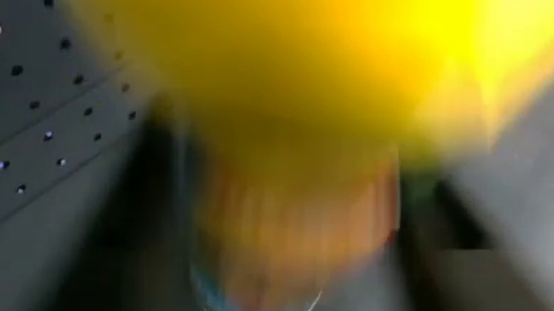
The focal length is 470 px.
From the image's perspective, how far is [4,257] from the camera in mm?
234

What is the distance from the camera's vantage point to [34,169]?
243 mm

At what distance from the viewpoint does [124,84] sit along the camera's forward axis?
10.38 inches

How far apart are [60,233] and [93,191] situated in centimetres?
2.9

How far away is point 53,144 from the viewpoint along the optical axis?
0.804ft

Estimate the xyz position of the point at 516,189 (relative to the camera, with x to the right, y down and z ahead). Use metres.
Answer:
(0.137, 0.019, 0.281)

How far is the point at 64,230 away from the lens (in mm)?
245

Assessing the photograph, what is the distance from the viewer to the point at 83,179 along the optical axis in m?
0.27

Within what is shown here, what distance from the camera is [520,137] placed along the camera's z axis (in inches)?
11.96

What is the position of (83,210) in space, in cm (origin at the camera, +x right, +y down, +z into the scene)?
(-10.8, 3.1, 25.3)

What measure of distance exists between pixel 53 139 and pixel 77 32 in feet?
0.20

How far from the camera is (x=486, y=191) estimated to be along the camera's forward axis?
0.28m

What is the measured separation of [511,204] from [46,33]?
26.3 centimetres

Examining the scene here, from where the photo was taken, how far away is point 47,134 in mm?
241

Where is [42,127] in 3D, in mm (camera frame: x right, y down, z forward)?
(-124, -14, 234)
